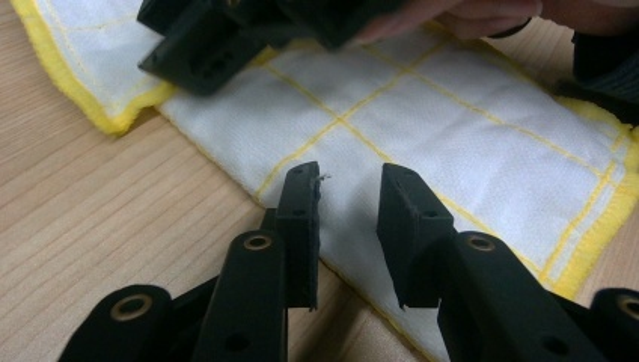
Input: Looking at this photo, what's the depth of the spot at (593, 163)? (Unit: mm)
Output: Approx. 132mm
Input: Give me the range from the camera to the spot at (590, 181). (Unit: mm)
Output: Approx. 127mm
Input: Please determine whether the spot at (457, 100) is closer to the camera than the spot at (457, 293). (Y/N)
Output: N
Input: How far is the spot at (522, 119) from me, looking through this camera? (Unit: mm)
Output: Approx. 143mm
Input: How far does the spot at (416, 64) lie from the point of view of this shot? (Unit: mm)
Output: Approx. 155mm
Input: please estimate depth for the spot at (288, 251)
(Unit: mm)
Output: Approx. 73mm
